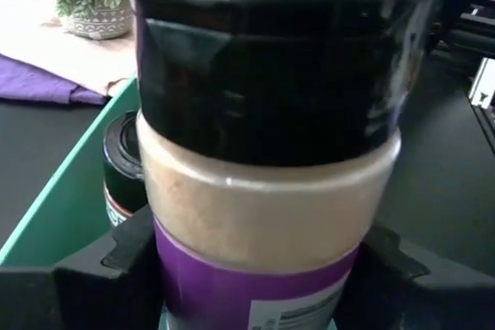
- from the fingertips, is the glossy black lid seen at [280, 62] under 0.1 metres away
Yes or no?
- yes
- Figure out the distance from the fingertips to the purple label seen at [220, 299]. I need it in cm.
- 4.5 centimetres
